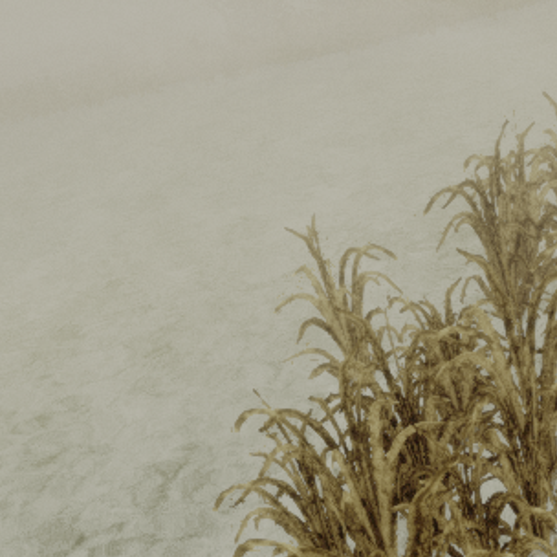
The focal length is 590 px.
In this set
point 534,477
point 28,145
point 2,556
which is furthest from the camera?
point 28,145

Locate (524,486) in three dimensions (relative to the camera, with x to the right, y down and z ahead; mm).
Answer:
(1337, 1113, 3150)

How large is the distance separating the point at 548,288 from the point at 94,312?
20.4 ft

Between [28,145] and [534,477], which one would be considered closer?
[534,477]

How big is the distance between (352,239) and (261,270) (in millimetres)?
1377

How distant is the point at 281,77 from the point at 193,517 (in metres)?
20.1

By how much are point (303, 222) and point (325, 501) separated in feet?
21.7

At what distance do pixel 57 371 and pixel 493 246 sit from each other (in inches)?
217

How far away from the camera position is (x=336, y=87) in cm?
1789

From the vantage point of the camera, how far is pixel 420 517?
177cm

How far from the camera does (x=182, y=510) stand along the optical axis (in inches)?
192

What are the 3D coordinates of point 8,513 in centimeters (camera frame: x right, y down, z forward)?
(-238, 207, 554)

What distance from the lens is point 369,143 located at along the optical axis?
1197 cm

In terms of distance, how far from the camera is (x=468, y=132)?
10.8m

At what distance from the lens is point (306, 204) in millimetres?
10037

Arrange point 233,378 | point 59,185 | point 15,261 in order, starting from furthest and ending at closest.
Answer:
point 59,185
point 15,261
point 233,378

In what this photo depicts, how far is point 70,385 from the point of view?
23.6 ft

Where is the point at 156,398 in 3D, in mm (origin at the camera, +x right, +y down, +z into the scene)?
(-1261, 1242, 6375)

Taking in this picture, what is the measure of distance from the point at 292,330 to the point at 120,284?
3.85 m

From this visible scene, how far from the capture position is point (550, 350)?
3273mm

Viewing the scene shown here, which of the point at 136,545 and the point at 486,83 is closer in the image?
the point at 136,545

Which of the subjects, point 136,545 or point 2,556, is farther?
point 2,556

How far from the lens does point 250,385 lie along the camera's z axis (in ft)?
19.8
